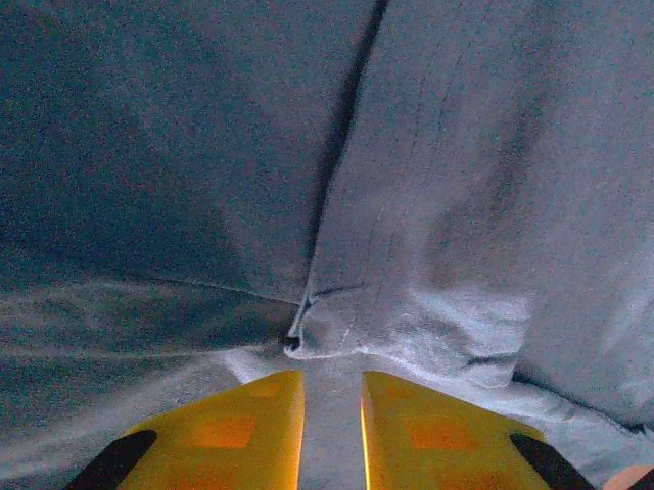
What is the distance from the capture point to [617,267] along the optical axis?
169 millimetres

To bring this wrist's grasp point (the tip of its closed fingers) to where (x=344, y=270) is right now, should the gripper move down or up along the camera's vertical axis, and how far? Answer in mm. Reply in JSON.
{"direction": "up", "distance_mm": 28}

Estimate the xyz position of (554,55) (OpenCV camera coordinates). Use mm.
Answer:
(54, -45, 94)

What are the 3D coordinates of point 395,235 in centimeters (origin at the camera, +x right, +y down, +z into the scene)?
(1.8, -0.2, 10.4)

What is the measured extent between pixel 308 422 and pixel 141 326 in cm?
7.3

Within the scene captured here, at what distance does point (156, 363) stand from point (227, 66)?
69mm

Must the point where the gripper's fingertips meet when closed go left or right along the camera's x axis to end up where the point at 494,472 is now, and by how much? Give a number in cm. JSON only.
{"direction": "right", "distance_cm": 2.3}

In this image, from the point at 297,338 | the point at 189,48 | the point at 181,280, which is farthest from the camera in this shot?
the point at 297,338

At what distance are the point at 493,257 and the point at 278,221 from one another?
76 millimetres

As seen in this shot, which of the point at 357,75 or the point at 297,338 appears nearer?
the point at 357,75

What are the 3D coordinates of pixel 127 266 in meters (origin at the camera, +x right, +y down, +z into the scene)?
(-0.039, 0.004, 0.078)

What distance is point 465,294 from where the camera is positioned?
5.14 inches

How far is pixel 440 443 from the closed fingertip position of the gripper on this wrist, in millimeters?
28

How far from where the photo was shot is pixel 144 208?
0.074 m

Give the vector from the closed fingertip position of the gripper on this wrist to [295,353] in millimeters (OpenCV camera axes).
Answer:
(-10, -4, 18)

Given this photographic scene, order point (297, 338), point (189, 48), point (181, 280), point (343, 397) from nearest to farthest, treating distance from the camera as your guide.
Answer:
point (189, 48) < point (181, 280) < point (297, 338) < point (343, 397)

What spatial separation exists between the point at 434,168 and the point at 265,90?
0.047m

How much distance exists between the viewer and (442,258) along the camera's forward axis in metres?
0.118

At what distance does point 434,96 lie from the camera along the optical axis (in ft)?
0.284

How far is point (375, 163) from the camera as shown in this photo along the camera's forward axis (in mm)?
90

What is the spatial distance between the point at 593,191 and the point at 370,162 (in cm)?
8.9

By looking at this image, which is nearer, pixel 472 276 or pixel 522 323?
pixel 472 276

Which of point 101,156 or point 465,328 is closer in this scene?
point 101,156

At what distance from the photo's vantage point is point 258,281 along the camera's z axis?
0.094 m

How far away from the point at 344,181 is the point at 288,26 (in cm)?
3.3

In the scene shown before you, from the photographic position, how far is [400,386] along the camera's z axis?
3.19 inches

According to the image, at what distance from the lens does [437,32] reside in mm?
79
